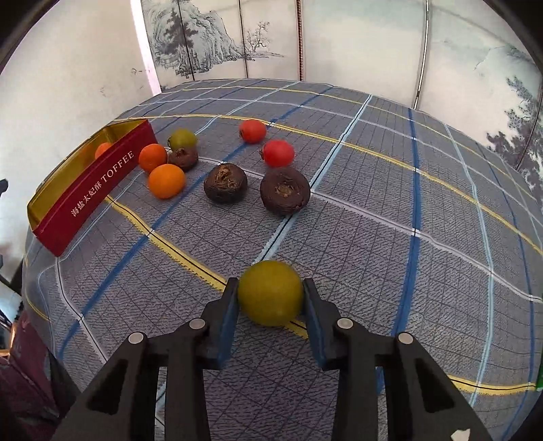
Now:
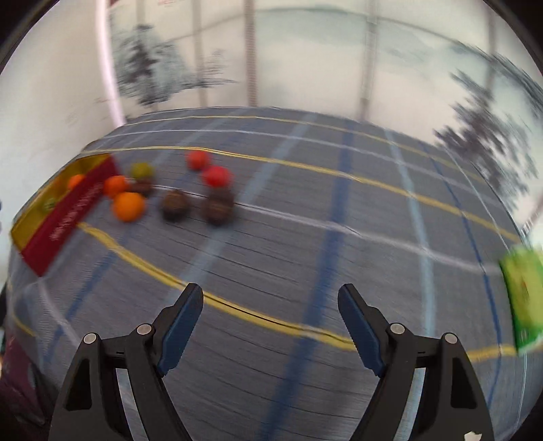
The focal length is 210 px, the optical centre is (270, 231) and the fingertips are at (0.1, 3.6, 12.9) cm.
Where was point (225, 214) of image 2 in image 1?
[291, 202]
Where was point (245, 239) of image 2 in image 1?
[313, 235]
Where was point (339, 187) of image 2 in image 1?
[409, 182]
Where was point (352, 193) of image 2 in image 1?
[423, 191]
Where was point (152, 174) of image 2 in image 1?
[196, 144]
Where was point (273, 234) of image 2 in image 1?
[345, 232]
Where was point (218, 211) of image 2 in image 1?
[282, 196]
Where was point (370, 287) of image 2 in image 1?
[446, 309]
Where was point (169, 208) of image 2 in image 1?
[217, 185]
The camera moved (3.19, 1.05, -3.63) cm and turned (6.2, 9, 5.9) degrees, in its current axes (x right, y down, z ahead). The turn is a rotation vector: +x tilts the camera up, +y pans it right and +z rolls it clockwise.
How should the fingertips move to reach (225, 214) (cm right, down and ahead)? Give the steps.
In image 1: (291, 202)
Lens distortion: small
With the camera's turn undone = (291, 202) rotated by (-6.2, -9, -5.9) degrees = (256, 225)
Parallax in x = 256 − 225 = 31 px
Pixels from centre = 256 − 270 = -14 px
Depth = (focal length × move right − pixels from centre × move ahead) / parallax = (210 × 3.19 − (-14) × (-3.63)) / 31 = (669.9 − 50.82) / 31 = 619.08 / 31 = 20.0 cm
Right of the camera = (x − centre x) × depth / focal length = (225 − 270) × 20.0 / 210 = -4.3 cm
Down from the camera = (y − centre y) × depth / focal length = (214 − 231) × 20.0 / 210 = -1.6 cm
From the fingertips = (right, down, depth) − fingertips = (-4.3, -1.6, 20.0) − (0.1, 3.6, 12.9) = (-4.4, -5.2, 7.1) cm
Is that point where the fingertips would close? no
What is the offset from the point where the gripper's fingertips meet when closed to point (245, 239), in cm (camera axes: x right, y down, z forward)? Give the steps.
In image 1: (313, 235)
Lens distortion: small
With the camera's turn undone = (313, 235) rotated by (-6.2, -9, -5.9) degrees = (281, 255)
Parallax in x = 281 − 245 = 36 px
Pixels from centre = 281 − 270 = 11 px
Depth = (focal length × move right − pixels from centre × move ahead) / parallax = (210 × 3.19 − 11 × (-3.63)) / 36 = (669.9 − (-39.93)) / 36 = 709.83 / 36 = 19.7 cm
Right of the camera = (x − centre x) × depth / focal length = (245 − 270) × 19.7 / 210 = -2.3 cm
Down from the camera = (y − centre y) × depth / focal length = (239 − 231) × 19.7 / 210 = 0.8 cm
From the fingertips = (right, down, depth) − fingertips = (-2.3, 0.8, 19.7) − (0.1, 3.6, 12.9) = (-2.4, -2.8, 6.8) cm
Is that point where the fingertips would close? no
